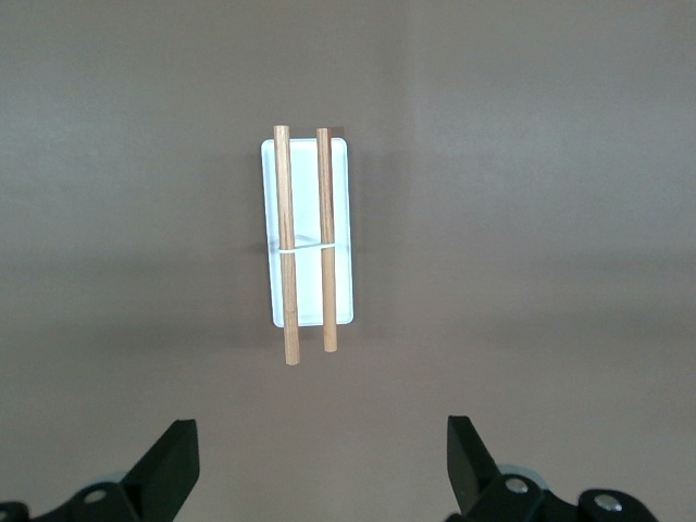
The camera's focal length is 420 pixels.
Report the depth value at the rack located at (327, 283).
18.2 in from the camera.
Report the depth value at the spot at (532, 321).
23.3 in from the camera.
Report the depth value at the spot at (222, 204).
20.9 in from the camera.
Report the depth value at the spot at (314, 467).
23.6 in from the camera.
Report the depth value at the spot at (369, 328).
22.6 in from the camera.
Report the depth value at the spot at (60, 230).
20.5 in from the camera.
